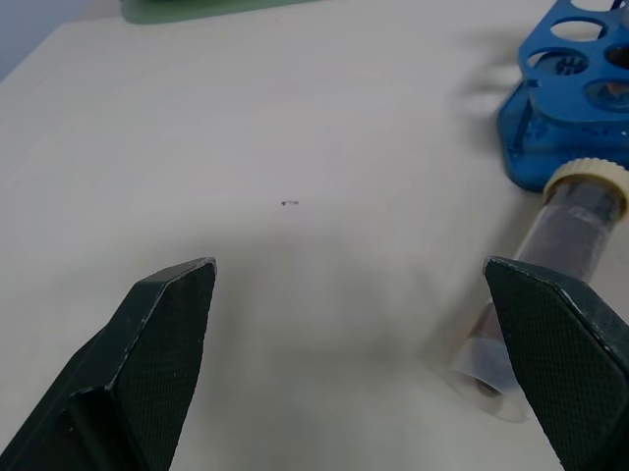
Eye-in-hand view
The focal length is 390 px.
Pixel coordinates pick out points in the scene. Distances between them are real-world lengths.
The Euclidean distance from the spot at pixel x=497, y=212 to the spot at pixel x=432, y=407 measures 10.4 centimetres.
The Euclidean distance from the spot at pixel x=540, y=292 to the spot at pixel x=603, y=224 measures 10.5 centimetres.
The Euclidean distance from the spot at pixel x=507, y=284 to the spot at pixel x=437, y=318 measures 7.3 centimetres.
From the viewpoint of this photo, the spot at pixel x=507, y=284 is 9.1 centimetres away.
